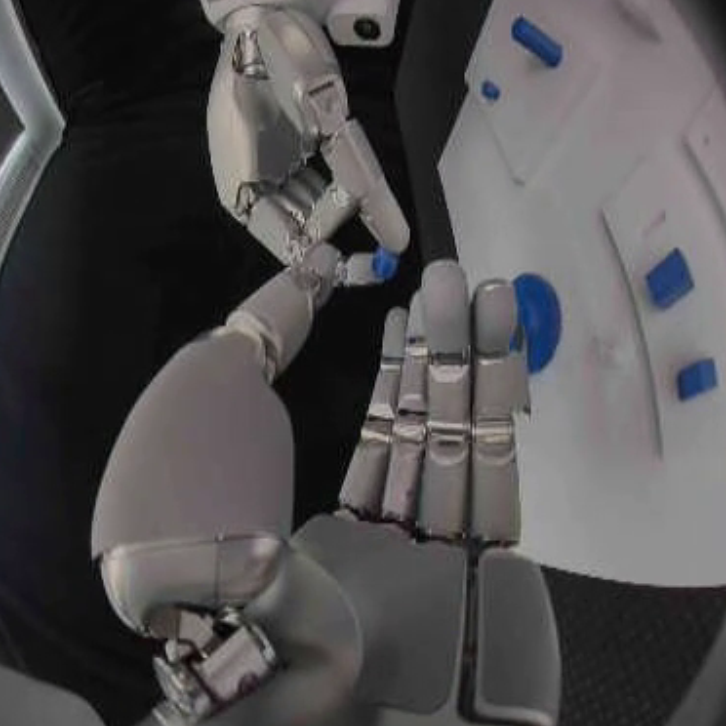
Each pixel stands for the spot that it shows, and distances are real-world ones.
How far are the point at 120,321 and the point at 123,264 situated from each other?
23.4cm

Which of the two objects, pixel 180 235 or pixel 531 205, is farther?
pixel 180 235

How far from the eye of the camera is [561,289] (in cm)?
16.3

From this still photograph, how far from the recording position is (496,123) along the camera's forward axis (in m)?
0.204

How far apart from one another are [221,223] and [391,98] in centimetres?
84.4

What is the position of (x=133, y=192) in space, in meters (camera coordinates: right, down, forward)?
(-0.813, -0.512, 0.670)

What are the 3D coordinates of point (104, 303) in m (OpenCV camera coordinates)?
(-0.688, -0.134, 0.501)

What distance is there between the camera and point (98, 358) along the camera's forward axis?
463mm

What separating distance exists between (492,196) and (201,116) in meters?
1.181

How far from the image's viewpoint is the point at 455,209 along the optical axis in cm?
30.0

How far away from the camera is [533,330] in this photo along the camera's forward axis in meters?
0.178

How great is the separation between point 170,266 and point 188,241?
0.082m

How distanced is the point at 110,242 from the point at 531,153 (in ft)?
3.558

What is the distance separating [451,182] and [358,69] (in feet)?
3.371

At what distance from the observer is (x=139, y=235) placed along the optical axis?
63.5 cm

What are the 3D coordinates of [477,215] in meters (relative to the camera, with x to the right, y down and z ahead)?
(0.124, -0.124, 0.261)

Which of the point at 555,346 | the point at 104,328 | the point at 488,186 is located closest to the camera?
the point at 555,346

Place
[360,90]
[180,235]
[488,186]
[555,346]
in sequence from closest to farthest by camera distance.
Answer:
1. [555,346]
2. [488,186]
3. [180,235]
4. [360,90]

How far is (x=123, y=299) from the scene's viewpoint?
1.692 feet

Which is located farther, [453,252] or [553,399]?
[453,252]

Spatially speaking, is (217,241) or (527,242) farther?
(217,241)

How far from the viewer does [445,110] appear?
12.23 inches

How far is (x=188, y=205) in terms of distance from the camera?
27.11 inches
